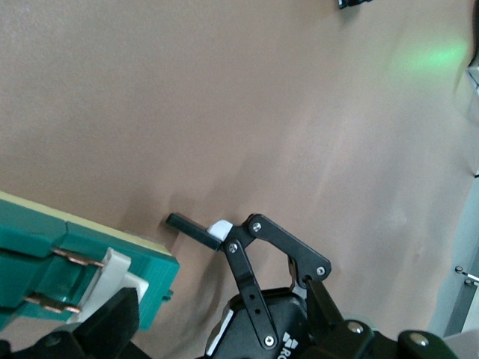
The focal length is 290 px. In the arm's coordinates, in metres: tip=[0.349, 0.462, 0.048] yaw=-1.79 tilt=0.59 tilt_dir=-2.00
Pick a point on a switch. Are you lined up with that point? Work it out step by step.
Switch: at (82, 258)
Where the gripper would land: (184, 249)
Offset right in the image ≈ -0.065 m
Offset up in the image ≈ 0.032 m, ignoring height (the point only appears below the landing spot because of the viewpoint)
Image right, in the arm's axes = (cos(yaw), sin(yaw)) = (cos(-1.79), sin(-1.79)) = (-0.217, -0.976)
Image up, in the arm's axes = (-sin(yaw), cos(yaw)) = (0.976, -0.217)
Move = offset right × image right + offset up × image up = -0.065 × (-0.217, -0.976) + 0.032 × (0.976, -0.217) = (0.045, 0.056) m
New position = tip + move = (0.349, 0.462) + (0.045, 0.056) = (0.394, 0.518) m
Distance to move = √(0.045² + 0.056²) = 0.072 m
Lined up (within 0.02 m)? 0.072 ≥ 0.02, so no
